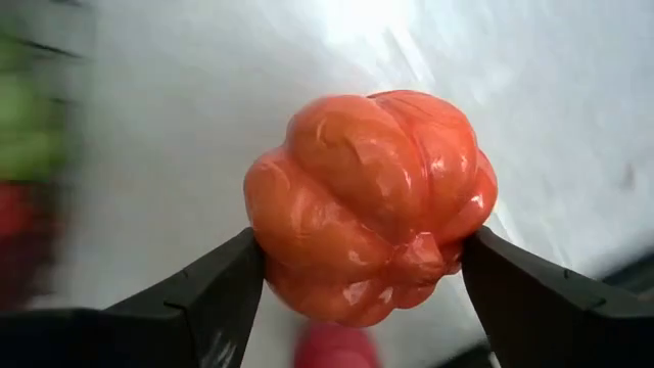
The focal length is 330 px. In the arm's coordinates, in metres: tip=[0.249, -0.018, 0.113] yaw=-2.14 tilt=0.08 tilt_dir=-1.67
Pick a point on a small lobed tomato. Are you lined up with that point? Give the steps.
Small lobed tomato: pixel (370, 204)
Where the gripper would land: (362, 242)
Offset right in the picture ≈ -0.002 m
Offset up in the picture ≈ 0.022 m
Picture right, in the arm's axes = (cos(yaw), sin(yaw)) = (cos(-2.14), sin(-2.14)) = (-0.539, -0.842)
Picture up, in the arm's axes = (-sin(yaw), cos(yaw)) = (0.842, -0.539)
Move = offset right × picture right + offset up × picture up = -0.002 × (-0.539, -0.842) + 0.022 × (0.842, -0.539) = (0.020, -0.010) m
Goal = tip + move = (0.249, -0.018) + (0.020, -0.010) = (0.269, -0.028) m
Length of the move = √(0.020² + (-0.010)²) = 0.022 m
Lined up (within 0.02 m)? 0.022 ≥ 0.02, so no
